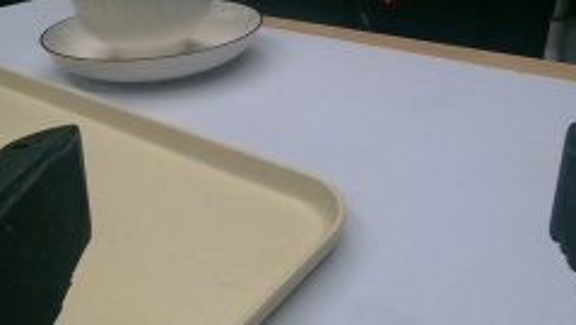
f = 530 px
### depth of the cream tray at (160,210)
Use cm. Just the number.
24.6

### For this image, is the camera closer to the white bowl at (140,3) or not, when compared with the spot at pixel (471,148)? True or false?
false

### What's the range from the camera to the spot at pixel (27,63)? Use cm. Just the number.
43.3

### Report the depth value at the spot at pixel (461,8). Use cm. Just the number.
169.7

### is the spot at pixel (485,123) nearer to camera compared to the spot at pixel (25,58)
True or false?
true

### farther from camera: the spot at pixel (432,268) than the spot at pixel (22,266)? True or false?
true

